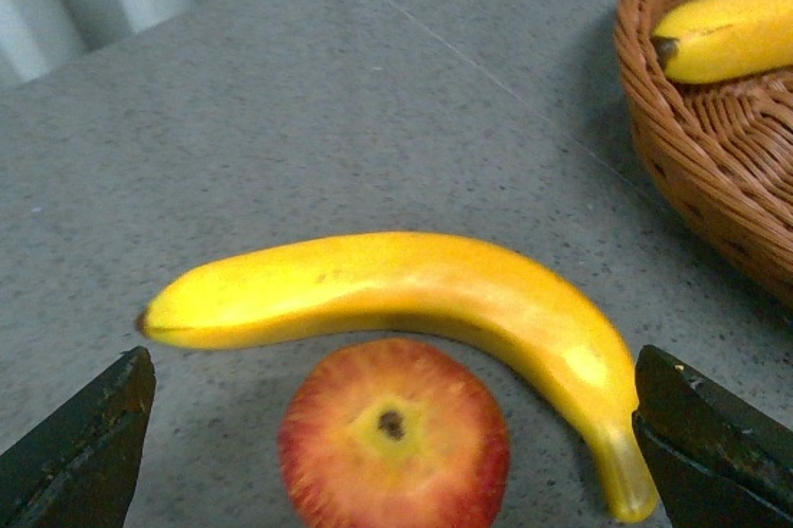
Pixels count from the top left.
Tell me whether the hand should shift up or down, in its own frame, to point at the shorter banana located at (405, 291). Down.
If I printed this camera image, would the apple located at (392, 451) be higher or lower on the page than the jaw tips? Lower.
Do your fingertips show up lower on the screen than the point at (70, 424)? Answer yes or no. No.
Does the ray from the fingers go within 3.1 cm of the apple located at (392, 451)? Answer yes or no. No.
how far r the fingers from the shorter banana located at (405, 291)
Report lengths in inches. 4 in.
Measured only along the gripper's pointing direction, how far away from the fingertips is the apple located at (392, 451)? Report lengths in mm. 24 mm.
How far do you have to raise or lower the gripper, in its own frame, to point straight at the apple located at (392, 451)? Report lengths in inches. 2 in down.
